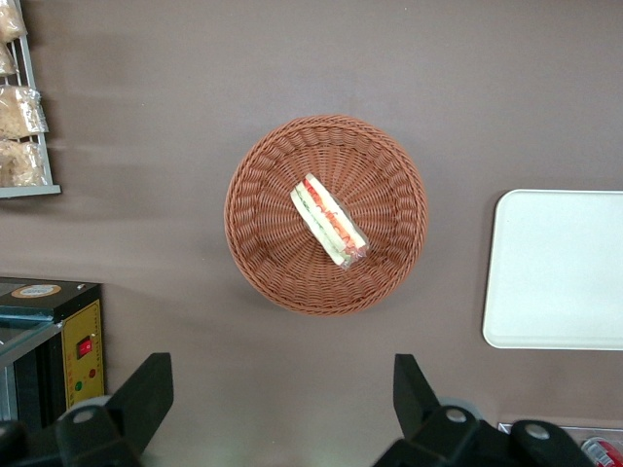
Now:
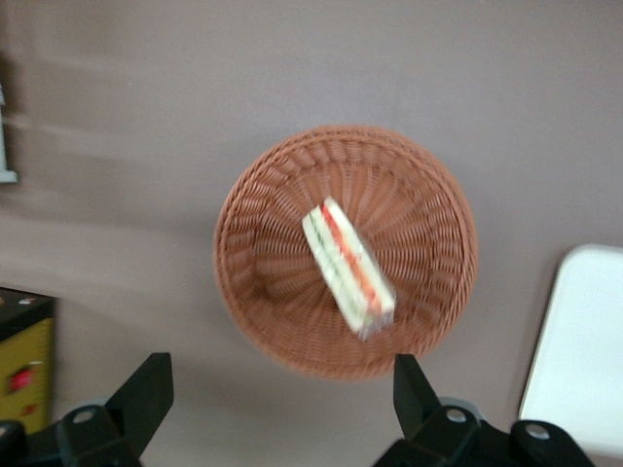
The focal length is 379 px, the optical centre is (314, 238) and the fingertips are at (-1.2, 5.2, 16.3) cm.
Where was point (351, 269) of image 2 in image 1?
[331, 222]
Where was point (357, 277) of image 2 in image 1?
[336, 227]
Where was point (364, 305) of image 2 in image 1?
[342, 246]
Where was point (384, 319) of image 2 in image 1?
[359, 254]
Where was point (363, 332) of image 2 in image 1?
[344, 265]
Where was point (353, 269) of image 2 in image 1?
[332, 222]
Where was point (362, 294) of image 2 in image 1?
[340, 238]
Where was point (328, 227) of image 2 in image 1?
[310, 195]
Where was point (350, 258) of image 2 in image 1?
[329, 214]
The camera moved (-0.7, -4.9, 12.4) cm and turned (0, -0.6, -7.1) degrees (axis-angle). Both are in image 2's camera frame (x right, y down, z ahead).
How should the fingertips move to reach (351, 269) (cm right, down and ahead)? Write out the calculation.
Same point in image 1: (331, 222)
Lens distortion: small
With the camera's turn undone = (331, 222) rotated by (0, 0.6, 7.1) degrees = (337, 224)
Disparity in y = 224 - 269 = -45 px
Pixels from centre = 224 - 238 = -14 px
Depth = (focal length * move down - pixels from centre * move ahead) / disparity = (379 * (-4.9) - (-14) * 12.4) / (-45) = (-1857.1 - (-173.6)) / (-45) = -1683.5 / (-45) = 37.4 cm
Right of the camera = (x - centre x) * depth / focal length = (351 - 314) * 37.4 / 379 = 3.7 cm
Down from the camera = (y - centre y) * depth / focal length = (269 - 238) * 37.4 / 379 = 3.1 cm
From the fingertips = (right, down, depth) - fingertips = (3.7, 3.1, 37.4) - (-1.2, 5.2, 16.3) = (4.9, -2.1, 21.1) cm
Is that point where the fingertips would close? no
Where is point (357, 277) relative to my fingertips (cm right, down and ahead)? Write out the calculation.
Same point in image 1: (336, 227)
Lens distortion: small
With the camera's turn undone = (336, 227) rotated by (0, 0.6, 7.1) degrees = (341, 230)
Disparity in y = 230 - 277 = -47 px
Pixels from centre = 230 - 238 = -8 px
Depth = (focal length * move down - pixels from centre * move ahead) / disparity = (379 * (-4.9) - (-8) * 12.4) / (-47) = (-1857.1 - (-99.2)) / (-47) = -1757.9 / (-47) = 37.4 cm
Right of the camera = (x - centre x) * depth / focal length = (357 - 314) * 37.4 / 379 = 4.2 cm
Down from the camera = (y - centre y) * depth / focal length = (277 - 238) * 37.4 / 379 = 3.8 cm
From the fingertips = (right, down, depth) - fingertips = (4.2, 3.8, 37.4) - (-1.2, 5.2, 16.3) = (5.4, -1.4, 21.1) cm
Is that point where the fingertips would close? no
